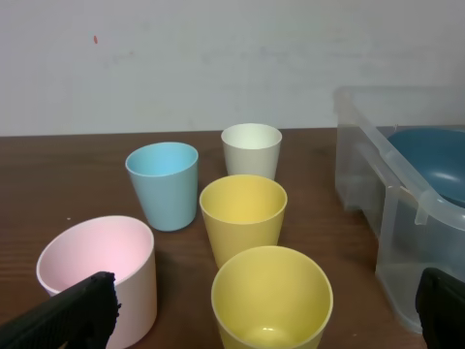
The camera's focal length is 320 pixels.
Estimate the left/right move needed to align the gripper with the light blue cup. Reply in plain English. 9.6cm to the left.
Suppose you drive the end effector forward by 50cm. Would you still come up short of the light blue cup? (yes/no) No.
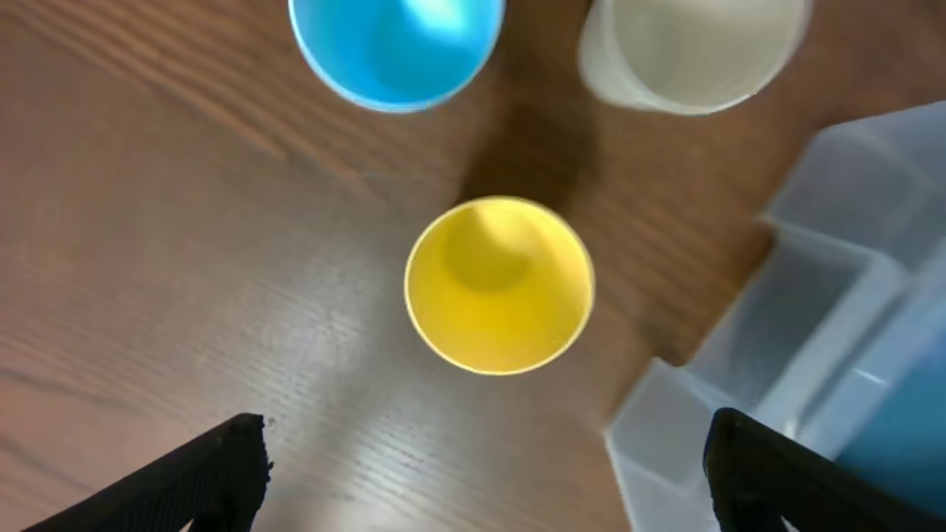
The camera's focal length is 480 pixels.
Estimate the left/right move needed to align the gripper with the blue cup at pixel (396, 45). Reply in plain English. 4.1cm to the left.
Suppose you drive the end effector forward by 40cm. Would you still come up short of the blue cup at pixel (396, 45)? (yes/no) No.
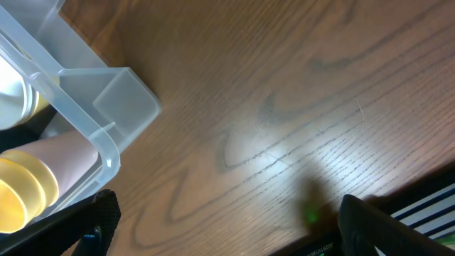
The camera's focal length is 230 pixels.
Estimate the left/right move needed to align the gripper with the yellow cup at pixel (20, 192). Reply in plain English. 18.7cm to the left.
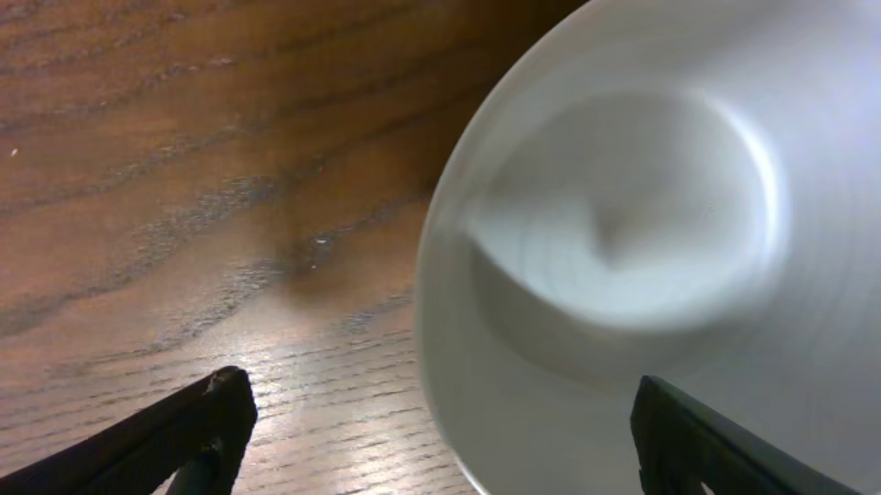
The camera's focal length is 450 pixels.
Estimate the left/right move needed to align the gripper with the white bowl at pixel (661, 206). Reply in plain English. 6.4cm to the right.
